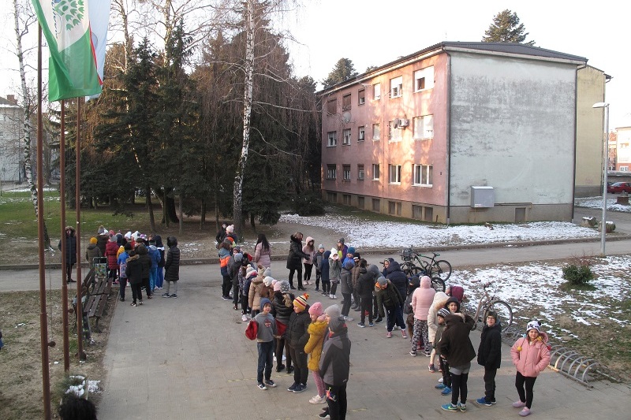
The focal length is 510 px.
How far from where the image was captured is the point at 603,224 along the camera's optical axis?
60.1ft

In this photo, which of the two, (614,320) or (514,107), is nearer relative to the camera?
(614,320)

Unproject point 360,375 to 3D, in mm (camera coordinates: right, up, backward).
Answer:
(723, -2686, -8289)

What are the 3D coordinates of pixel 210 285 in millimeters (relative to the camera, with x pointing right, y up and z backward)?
(-3062, -2202, -14867)

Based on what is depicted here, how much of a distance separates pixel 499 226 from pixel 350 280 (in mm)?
18801

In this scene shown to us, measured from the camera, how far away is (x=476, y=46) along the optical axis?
2895cm

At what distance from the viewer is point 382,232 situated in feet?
84.1

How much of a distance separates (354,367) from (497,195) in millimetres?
23526

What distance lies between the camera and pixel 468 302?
12.5 metres

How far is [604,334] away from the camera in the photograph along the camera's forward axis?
33.0ft

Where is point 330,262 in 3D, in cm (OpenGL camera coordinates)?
(39, -134, -1295)

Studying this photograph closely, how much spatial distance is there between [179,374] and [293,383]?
1.87m

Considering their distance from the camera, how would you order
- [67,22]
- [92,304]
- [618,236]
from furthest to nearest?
[618,236] > [92,304] > [67,22]

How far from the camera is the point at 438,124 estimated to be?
2916cm

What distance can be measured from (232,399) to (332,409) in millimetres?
1706

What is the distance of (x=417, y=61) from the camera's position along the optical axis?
31.0 meters

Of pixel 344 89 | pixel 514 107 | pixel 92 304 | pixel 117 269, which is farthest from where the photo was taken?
pixel 344 89

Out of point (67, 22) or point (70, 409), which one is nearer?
point (70, 409)

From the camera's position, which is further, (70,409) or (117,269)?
(117,269)

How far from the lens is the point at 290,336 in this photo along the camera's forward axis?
767 centimetres

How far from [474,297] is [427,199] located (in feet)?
58.2

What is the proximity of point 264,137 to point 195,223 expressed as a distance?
758 cm

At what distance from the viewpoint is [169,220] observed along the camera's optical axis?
27.2 meters
